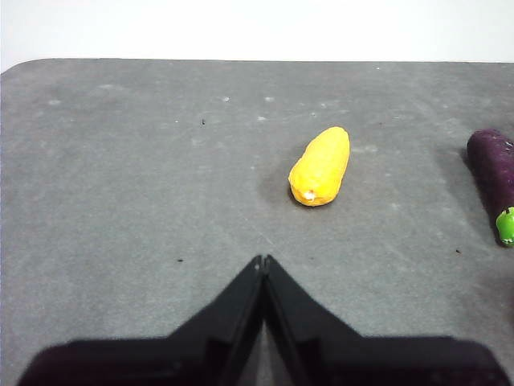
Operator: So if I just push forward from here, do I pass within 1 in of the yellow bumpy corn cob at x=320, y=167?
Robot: Nope
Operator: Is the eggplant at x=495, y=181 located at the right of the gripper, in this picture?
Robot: Yep
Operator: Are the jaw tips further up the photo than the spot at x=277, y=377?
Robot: Yep.
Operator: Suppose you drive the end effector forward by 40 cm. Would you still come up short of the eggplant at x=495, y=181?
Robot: Nope
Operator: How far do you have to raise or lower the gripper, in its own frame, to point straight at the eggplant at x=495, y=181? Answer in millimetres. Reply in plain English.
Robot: The gripper's vertical error to the eggplant at x=495, y=181, expressed in its own frame, is 36 mm down.
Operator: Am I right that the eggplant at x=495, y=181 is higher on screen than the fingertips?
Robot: Yep.
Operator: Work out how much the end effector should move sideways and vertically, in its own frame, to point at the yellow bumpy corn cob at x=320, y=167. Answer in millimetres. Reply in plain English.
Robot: In the tool frame, pointing the fingers straight at the yellow bumpy corn cob at x=320, y=167 calls for a shift of 52 mm to the right and 22 mm down.
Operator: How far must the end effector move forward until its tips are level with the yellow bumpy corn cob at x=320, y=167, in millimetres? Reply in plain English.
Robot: The forward distance from the fingertips along the approach axis to the yellow bumpy corn cob at x=320, y=167 is 202 mm.
